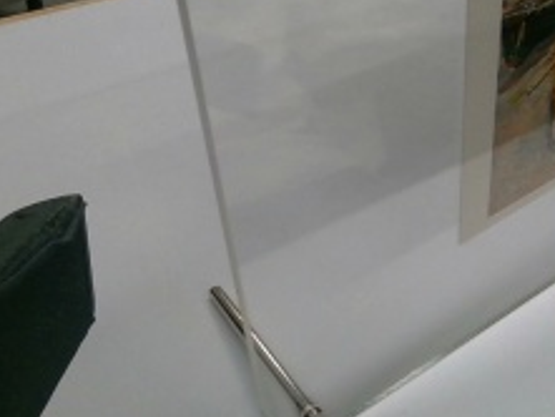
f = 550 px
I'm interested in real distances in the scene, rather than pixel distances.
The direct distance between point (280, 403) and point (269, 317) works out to 3.5 centimetres.
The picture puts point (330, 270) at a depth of 23.0 centimetres.
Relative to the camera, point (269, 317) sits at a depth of 21.3 centimetres.
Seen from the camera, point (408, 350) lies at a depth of 20.4 centimetres.
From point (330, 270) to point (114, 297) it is 8.9 centimetres.
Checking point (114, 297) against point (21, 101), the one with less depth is point (114, 297).
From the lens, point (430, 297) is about 22.0 centimetres away.
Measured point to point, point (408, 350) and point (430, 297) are 2.7 centimetres apart.
